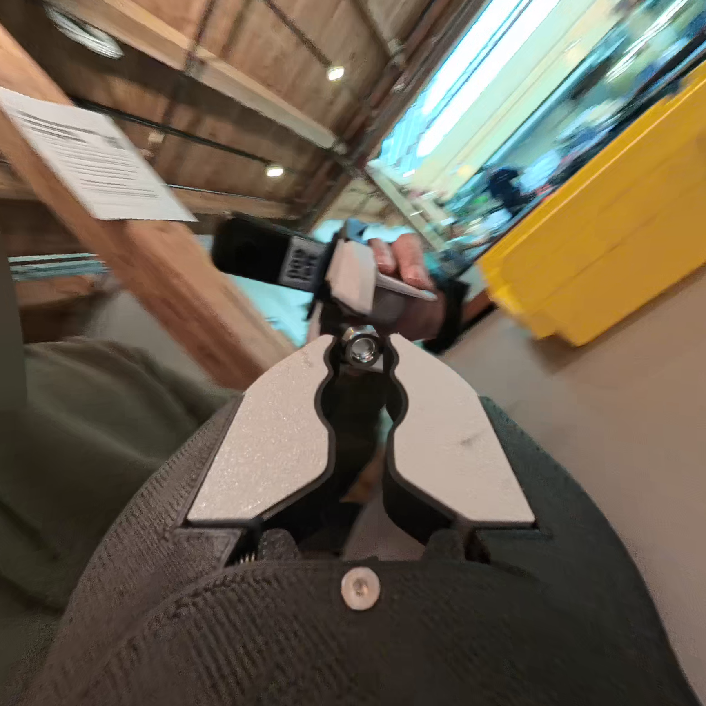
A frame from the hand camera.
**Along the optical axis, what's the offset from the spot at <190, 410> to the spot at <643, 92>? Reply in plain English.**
The depth gap between the spot at <190, 410> and the farther spot at <643, 92> is 9.2 ft.

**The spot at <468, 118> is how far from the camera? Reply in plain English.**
The camera is separated from the spot at <468, 118> by 15.9 ft.

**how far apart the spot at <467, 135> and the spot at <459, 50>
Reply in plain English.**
The distance from the spot at <467, 135> to the spot at <459, 50> is 3.2 ft.

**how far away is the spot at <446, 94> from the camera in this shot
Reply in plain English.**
Relative to the camera, the spot at <446, 94> sits at a depth of 15.7 ft.

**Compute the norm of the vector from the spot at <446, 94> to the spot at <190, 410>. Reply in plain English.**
The straight-line distance between the spot at <446, 94> and the spot at <190, 410> is 19.6 ft.

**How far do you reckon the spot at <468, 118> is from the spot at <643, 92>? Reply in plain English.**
The real-world distance between the spot at <468, 118> and the spot at <643, 92> is approximately 7.2 ft.

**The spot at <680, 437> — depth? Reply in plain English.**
From the viewpoint of this photo, the spot at <680, 437> is 0.5 ft away.

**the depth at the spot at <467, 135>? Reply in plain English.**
As far as I can tell, the spot at <467, 135> is 16.2 ft from the camera.

